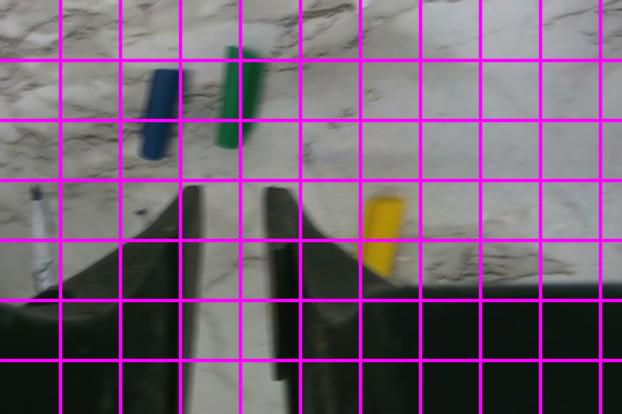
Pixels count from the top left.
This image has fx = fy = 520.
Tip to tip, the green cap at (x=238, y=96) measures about 0.041 m.
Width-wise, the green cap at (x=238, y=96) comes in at 0.015 m.
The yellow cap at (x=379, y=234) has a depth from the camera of 0.204 m.
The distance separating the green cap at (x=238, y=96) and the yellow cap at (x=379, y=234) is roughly 0.078 m.
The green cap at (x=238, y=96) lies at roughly 0.209 m from the camera.
